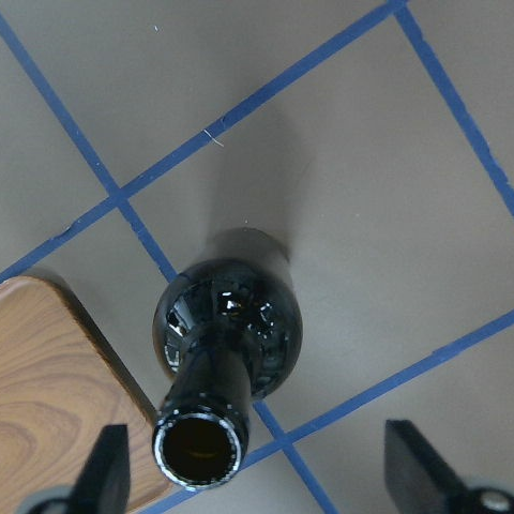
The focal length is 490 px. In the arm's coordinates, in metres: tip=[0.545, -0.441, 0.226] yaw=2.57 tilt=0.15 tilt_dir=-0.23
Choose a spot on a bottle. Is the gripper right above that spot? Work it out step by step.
Bottle: at (228, 329)
Going straight down, the gripper lands at: (262, 382)
Gap right in the picture ≈ -0.014 m
Gap up in the picture ≈ 0.023 m
Picture right, in the arm's axes = (cos(yaw), sin(yaw)) = (cos(2.57), sin(2.57)) = (-0.841, 0.541)
Picture up, in the arm's axes = (-sin(yaw), cos(yaw)) = (-0.541, -0.841)
Move = gap right × picture right + gap up × picture up = -0.014 × (-0.841, 0.541) + 0.023 × (-0.541, -0.841) = (-0.001, -0.027) m
New position = tip + move = (0.545, -0.441) + (-0.001, -0.027) = (0.544, -0.468) m
Distance to move = √((-0.001)² + (-0.027)²) = 0.027 m
Lined up (within 0.02 m)? 0.027 ≥ 0.02, so no
